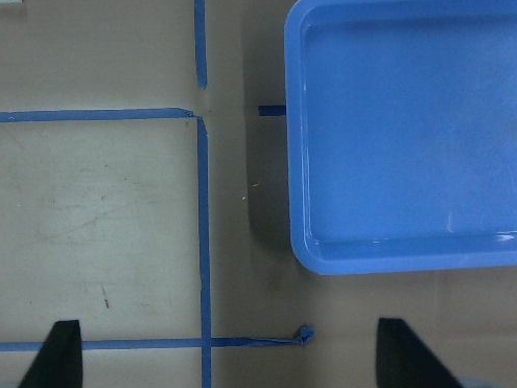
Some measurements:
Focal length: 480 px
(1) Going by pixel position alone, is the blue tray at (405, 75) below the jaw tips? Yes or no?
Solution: No
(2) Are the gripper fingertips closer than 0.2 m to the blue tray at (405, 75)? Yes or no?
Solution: No
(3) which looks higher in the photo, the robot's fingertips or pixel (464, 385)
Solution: The robot's fingertips
